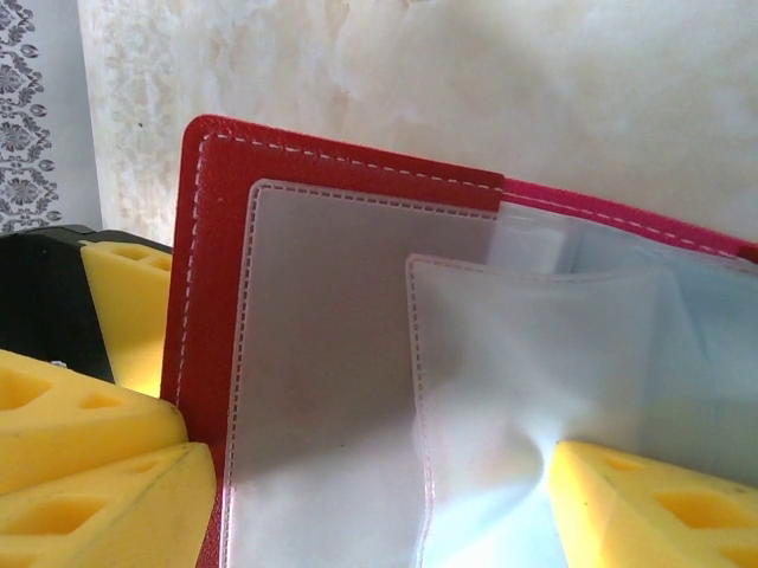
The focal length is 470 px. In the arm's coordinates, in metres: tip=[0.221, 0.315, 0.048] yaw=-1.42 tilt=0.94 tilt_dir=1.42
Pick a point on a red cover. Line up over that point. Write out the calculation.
Red cover: at (227, 154)
Going straight down, the gripper lands at: (382, 464)
Error right in the image ≈ -0.010 m
Error up in the image ≈ 0.059 m
Image right, in the arm's axes = (cos(yaw), sin(yaw)) = (cos(-1.42), sin(-1.42)) = (0.150, -0.989)
Image up, in the arm's axes = (-sin(yaw), cos(yaw)) = (0.989, 0.150)
Move = error right * image right + error up * image up = -0.010 * (0.150, -0.989) + 0.059 * (0.989, 0.150) = (0.057, 0.019) m
Target = tip + move = (0.221, 0.315) + (0.057, 0.019) = (0.278, 0.334) m
Distance to move = sqrt(0.057^2 + 0.019^2) = 0.060 m
Lined up before moving (within 0.02 m)? 0.060 >= 0.02, so no
